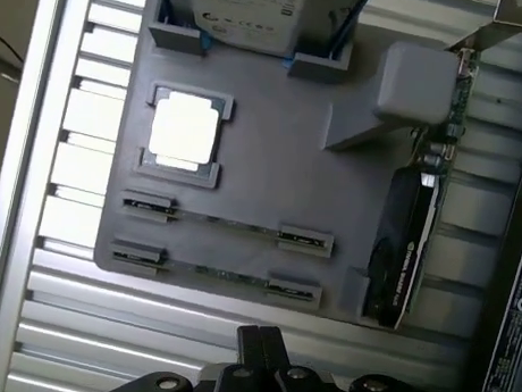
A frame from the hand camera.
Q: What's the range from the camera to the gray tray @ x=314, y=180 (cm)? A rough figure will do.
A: Looks like 32 cm.
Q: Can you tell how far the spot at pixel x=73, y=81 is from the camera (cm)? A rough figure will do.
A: It's roughly 32 cm from the lens.
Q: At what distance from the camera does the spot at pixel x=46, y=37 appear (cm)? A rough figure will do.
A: Around 31 cm.
